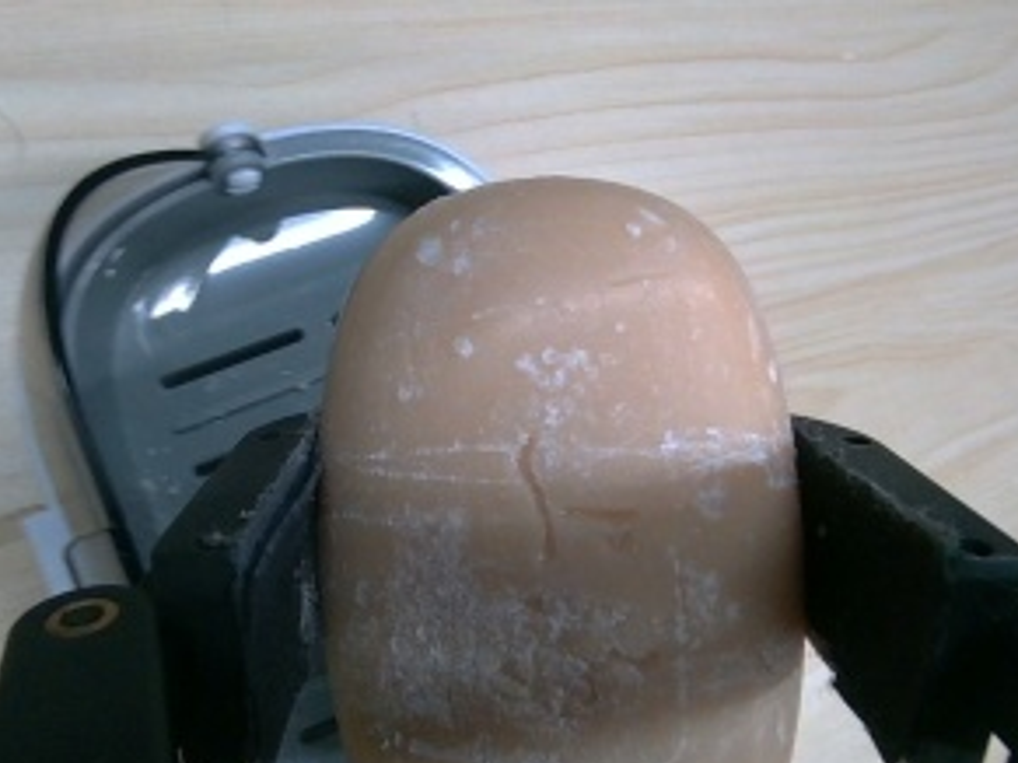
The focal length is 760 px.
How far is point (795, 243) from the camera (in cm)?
23.6
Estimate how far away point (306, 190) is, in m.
0.16
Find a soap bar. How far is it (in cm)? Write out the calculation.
Location: (561, 516)
Endpoints: (323, 509), (795, 509)
Size in the image = 795 - 323 = 472 px
Physical size ≈ 5.2 cm
Distance from the camera = focal length · physical size / size in the image = 760 · 5.2 / 472 = 8.4 cm
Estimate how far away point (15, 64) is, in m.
0.16
